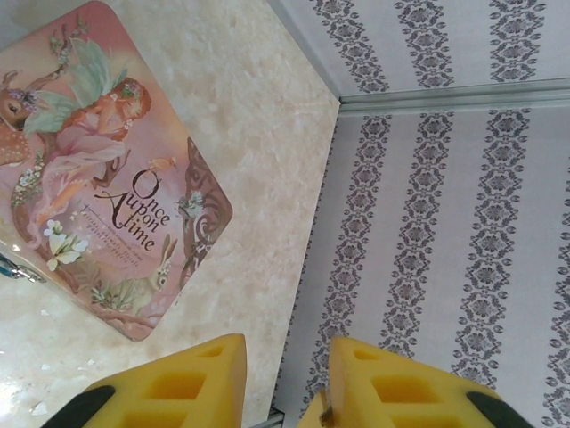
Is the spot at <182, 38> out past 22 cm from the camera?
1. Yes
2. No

1

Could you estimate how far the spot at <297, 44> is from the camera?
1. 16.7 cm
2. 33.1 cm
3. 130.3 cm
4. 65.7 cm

4

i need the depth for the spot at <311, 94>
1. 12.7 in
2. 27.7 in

2

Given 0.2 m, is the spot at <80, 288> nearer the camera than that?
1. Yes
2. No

2

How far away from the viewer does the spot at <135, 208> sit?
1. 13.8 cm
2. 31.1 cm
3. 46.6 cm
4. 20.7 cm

2

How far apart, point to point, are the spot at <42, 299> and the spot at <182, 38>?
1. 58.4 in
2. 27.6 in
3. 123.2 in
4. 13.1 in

4

